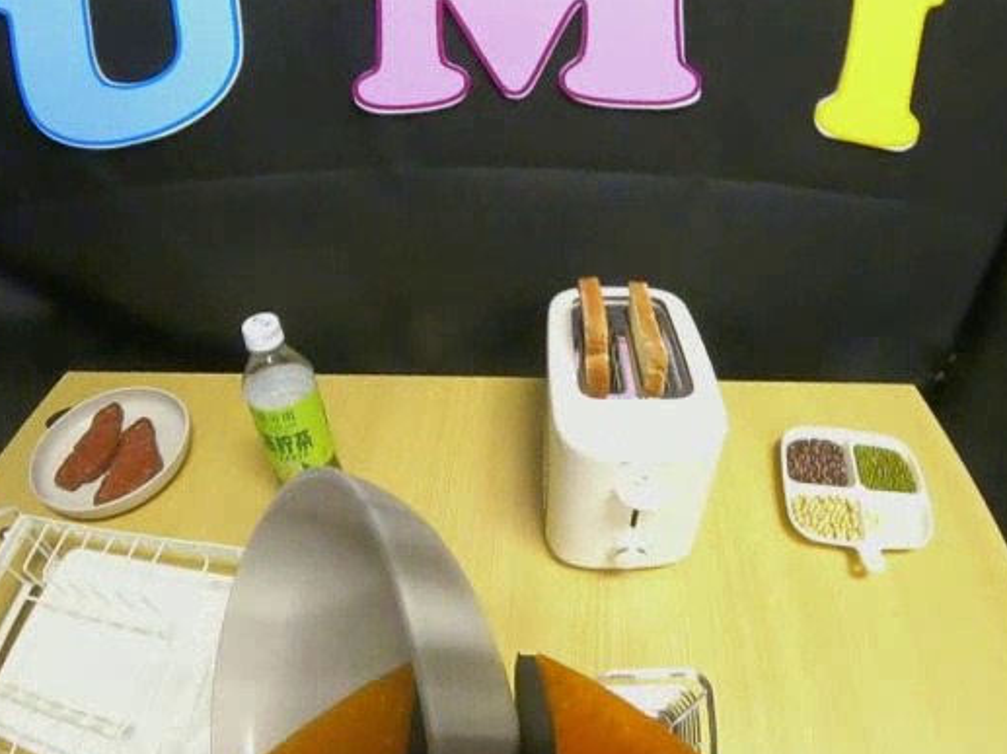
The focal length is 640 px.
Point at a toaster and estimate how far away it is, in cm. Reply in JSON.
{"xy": [634, 452], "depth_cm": 39.1}
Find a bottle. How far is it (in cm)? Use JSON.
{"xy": [285, 404], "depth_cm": 45.3}
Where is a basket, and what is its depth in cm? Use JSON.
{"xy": [665, 700], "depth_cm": 34.0}
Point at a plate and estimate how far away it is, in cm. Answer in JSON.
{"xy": [347, 618], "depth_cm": 22.0}
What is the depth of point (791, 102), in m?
0.554
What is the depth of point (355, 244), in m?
0.663
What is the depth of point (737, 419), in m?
0.611
